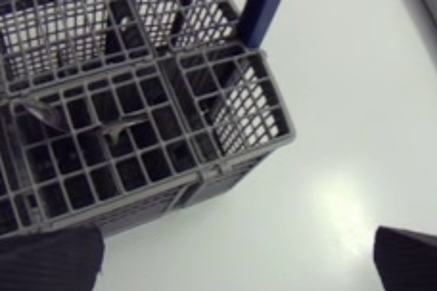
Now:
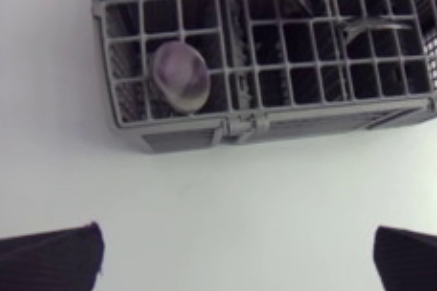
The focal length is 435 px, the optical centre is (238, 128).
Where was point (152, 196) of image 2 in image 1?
out of view
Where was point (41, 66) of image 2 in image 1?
out of view
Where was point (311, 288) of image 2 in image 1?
out of view
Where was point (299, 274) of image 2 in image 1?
out of view
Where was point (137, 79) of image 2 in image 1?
out of view
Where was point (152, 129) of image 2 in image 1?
out of view
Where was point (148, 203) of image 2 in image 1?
out of view
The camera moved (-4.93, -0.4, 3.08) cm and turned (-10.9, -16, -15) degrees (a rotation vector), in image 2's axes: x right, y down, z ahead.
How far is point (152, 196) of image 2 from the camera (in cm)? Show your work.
Same point in image 1: out of view, so can't triangulate
Depth ≈ 29.2 cm
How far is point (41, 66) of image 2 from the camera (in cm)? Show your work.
Same point in image 1: out of view, so can't triangulate
Depth ≈ 29.8 cm
